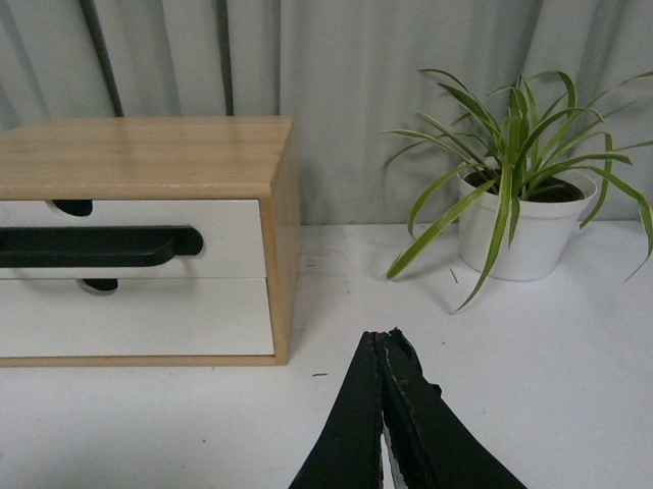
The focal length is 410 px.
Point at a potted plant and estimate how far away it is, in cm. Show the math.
Pixel: (517, 173)
Opposite edges: (519, 76), (519, 279)
Size in the image = 279 - 76 = 203 px
True size ~ 28.7 cm
Distance = focal length * true size / size in the image = 410 * 28.7 / 203 = 58.0 cm
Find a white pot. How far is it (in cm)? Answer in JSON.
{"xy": [545, 228], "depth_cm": 51.5}
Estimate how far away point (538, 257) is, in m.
0.545
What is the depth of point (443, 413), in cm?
7.1
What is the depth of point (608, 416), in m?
0.385
